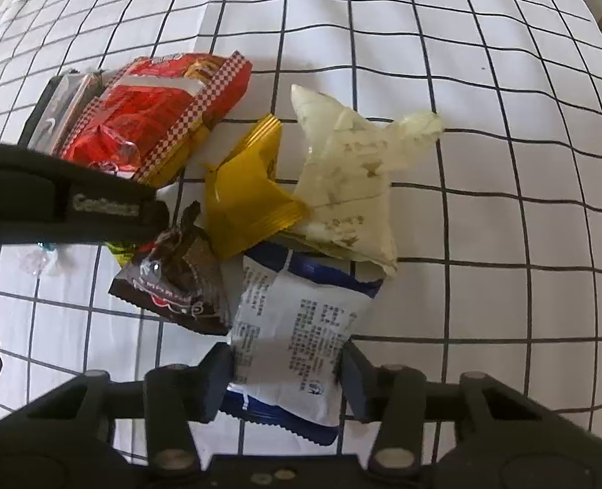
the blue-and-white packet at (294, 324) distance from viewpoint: 15.6 centimetres
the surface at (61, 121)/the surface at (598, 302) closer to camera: The surface at (598, 302)
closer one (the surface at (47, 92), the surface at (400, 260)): The surface at (400, 260)
